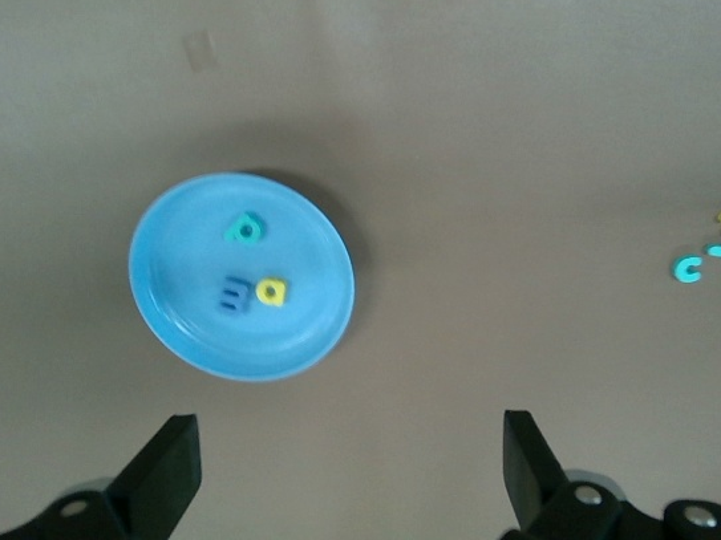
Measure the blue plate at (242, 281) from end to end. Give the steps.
Physical span ~ 19.6 cm
Opposite edges: (130, 277), (353, 277)
Span in pixels = 353 - 130 = 223 px
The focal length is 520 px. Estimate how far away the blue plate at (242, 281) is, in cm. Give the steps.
Depth = focal length * physical span / span in pixels = 520 * 19.6 / 223 = 45.7 cm
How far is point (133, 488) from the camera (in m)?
0.11
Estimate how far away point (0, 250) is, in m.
0.47
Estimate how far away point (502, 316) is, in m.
0.48
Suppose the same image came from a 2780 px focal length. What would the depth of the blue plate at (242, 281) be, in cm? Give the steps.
Depth = focal length * physical span / span in pixels = 2780 * 19.6 / 223 = 244.3 cm
